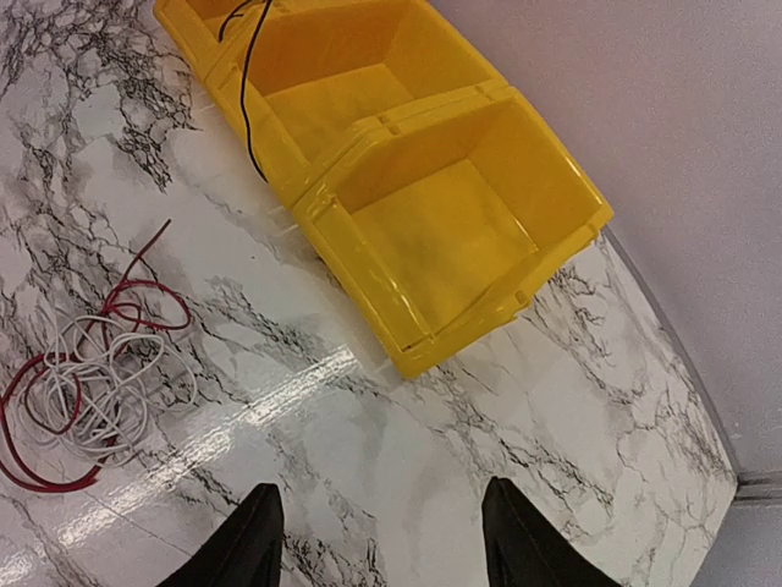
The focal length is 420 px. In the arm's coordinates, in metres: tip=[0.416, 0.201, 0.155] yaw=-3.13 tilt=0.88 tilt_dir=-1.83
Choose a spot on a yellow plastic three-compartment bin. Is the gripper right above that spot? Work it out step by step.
Yellow plastic three-compartment bin: at (430, 186)
Going straight down, the gripper lands at: (303, 474)
Error right in the image ≈ 0.083 m
Error up in the image ≈ 0.202 m
Image right, in the arm's axes = (cos(yaw), sin(yaw)) = (cos(-3.13), sin(-3.13)) = (-1.000, -0.012)
Image up, in the arm's axes = (-sin(yaw), cos(yaw)) = (0.012, -1.000)
Move = error right * image right + error up * image up = 0.083 * (-1.000, -0.012) + 0.202 * (0.012, -1.000) = (-0.081, -0.203) m
Target = tip + move = (0.416, 0.201) + (-0.081, -0.203) = (0.335, -0.002) m
Distance to move = sqrt((-0.081)^2 + (-0.203)^2) = 0.219 m
Lined up (within 0.02 m)? 0.219 >= 0.02, so no
